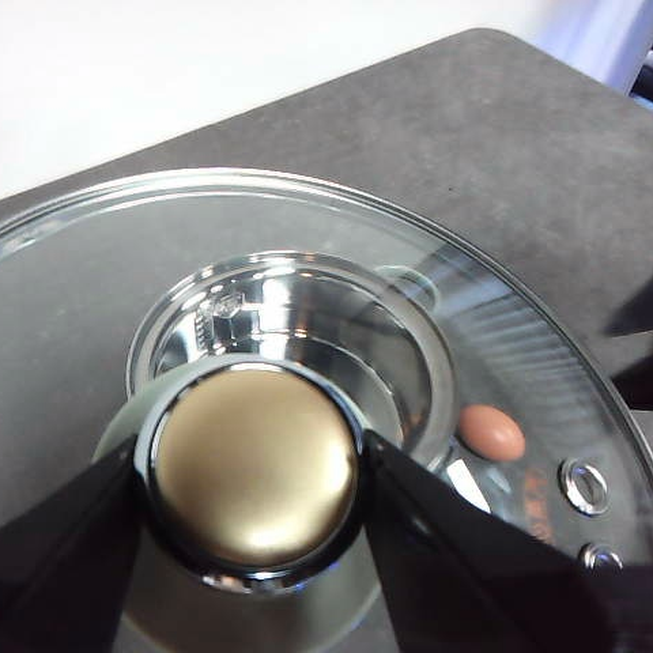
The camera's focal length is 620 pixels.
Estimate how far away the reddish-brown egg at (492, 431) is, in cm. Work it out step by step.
True size: about 4.0 cm
Edge pixels: (481, 454), (502, 413)
Size in pixels = sqrt((502 - 481)^2 + (454 - 413)^2) = 46 px
Distance = focal length * true size / size in pixels = 620 * 4.0 / 46 = 53.9 cm
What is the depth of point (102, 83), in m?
0.761
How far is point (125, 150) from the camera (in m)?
0.847
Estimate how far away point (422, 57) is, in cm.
101.1
